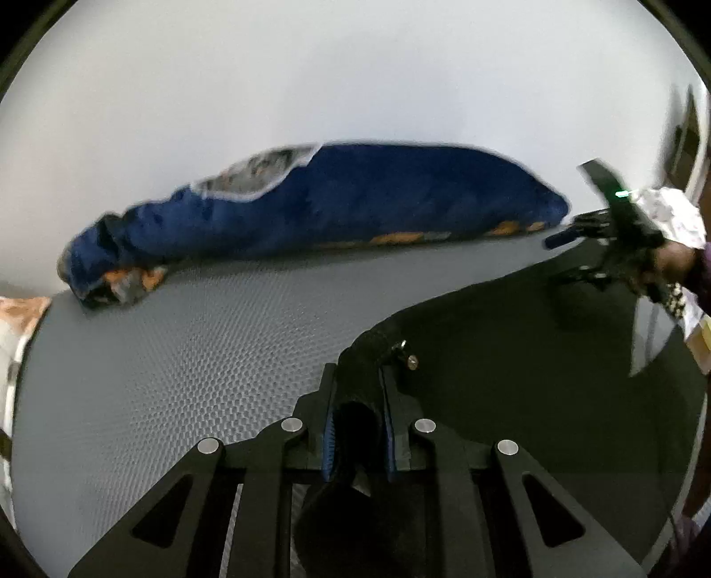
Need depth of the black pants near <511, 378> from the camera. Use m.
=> 0.175 m.
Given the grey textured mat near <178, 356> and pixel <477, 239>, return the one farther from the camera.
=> Probably pixel <477, 239>.
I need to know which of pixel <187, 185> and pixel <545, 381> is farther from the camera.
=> I'd go with pixel <187, 185>.
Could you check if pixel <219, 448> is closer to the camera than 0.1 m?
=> Yes
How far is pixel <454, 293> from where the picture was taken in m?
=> Roughly 0.222 m from the viewpoint.
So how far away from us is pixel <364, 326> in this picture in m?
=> 0.231 m.
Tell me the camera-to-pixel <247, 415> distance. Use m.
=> Looks like 0.168 m.
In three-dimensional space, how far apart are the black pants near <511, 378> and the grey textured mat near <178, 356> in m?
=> Best guess: 0.265 m.
